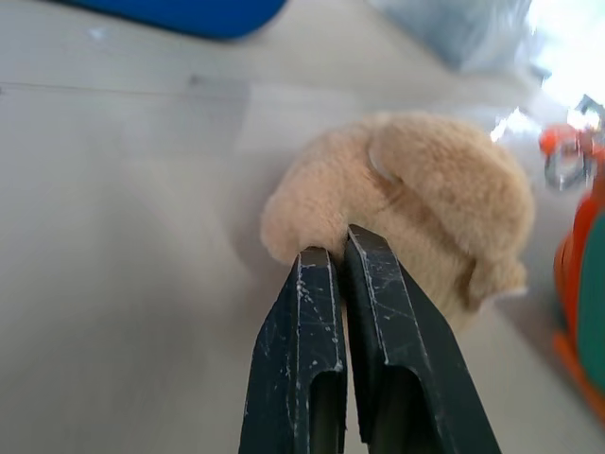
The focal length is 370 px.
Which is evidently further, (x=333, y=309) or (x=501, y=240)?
(x=501, y=240)

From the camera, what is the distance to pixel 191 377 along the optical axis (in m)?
0.102

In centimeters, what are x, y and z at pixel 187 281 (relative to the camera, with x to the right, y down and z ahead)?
(-3.7, 1.7, 12.2)

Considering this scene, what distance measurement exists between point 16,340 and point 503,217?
125 millimetres

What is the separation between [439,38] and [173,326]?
0.471 metres

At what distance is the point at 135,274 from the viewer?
0.382ft

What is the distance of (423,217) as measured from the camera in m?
0.103

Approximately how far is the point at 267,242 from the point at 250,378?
5.5cm

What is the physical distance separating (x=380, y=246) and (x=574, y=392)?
148 mm

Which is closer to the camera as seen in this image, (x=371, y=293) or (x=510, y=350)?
(x=371, y=293)

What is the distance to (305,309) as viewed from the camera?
6.5 cm

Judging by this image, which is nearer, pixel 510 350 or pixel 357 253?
pixel 357 253

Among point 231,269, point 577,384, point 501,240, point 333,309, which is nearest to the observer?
point 333,309

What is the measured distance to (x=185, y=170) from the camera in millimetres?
156

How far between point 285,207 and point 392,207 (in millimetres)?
30

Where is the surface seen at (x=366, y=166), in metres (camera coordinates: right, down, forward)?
(0.018, -0.018, 0.108)

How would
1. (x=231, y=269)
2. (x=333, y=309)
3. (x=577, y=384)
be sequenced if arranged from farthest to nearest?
(x=577, y=384)
(x=231, y=269)
(x=333, y=309)

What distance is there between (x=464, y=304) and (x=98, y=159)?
0.451 ft

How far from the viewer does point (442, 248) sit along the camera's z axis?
10.3cm

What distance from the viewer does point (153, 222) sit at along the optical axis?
13.2cm

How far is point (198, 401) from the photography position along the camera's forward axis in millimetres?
98

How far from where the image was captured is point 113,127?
156 mm

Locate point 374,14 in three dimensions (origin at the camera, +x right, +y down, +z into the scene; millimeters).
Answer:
(96, -284, 491)
